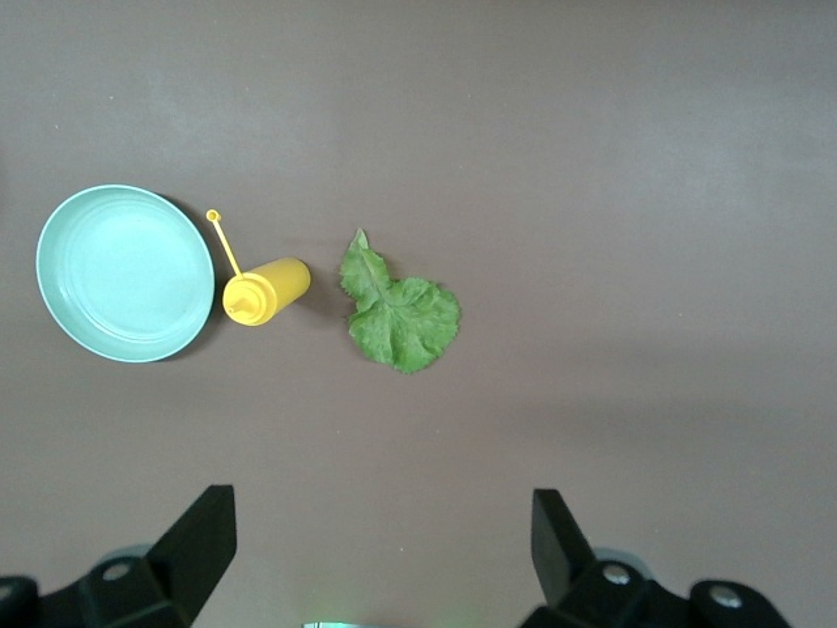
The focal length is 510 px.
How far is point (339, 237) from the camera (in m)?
0.568
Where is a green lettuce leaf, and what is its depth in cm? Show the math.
Location: (406, 321)
Opposite edges: (341, 276), (444, 349)
Apparent span = sqrt((444 - 341)^2 + (349 - 276)^2) = 126 px
True span ≈ 14.3 cm
Distance = focal length * true span / apparent span = 510 * 14.3 / 126 = 57.9 cm
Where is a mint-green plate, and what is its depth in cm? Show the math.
Location: (126, 275)
Opposite edges: (37, 273), (213, 273)
Apparent span = 213 - 37 = 176 px
True span ≈ 19.8 cm
Distance = focal length * true span / apparent span = 510 * 19.8 / 176 = 57.4 cm
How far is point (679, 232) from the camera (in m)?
0.558
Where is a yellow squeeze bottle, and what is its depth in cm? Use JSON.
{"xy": [256, 293], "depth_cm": 43.1}
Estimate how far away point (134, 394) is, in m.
0.611
